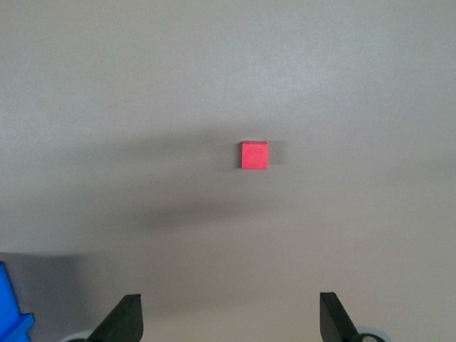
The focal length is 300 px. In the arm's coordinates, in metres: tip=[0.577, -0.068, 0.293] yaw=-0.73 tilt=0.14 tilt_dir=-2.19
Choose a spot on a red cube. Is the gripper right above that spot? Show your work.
Red cube: at (254, 151)
Spot straight below the gripper: (239, 178)
Gap right in the image: about 0.022 m
Gap up in the image: about 0.044 m
Image right, in the arm's axes = (cos(yaw), sin(yaw)) = (cos(-0.73), sin(-0.73)) = (0.745, -0.667)
Image up, in the arm's axes = (-sin(yaw), cos(yaw)) = (0.667, 0.745)
Move = gap right * image right + gap up * image up = 0.022 * (0.745, -0.667) + 0.044 * (0.667, 0.745) = (0.046, 0.018) m
Goal = tip + move = (0.577, -0.068) + (0.046, 0.018) = (0.623, -0.050) m
Distance to move = sqrt(0.046^2 + 0.018^2) = 0.049 m
Lined up (within 0.02 m)? 0.049 >= 0.02, so no
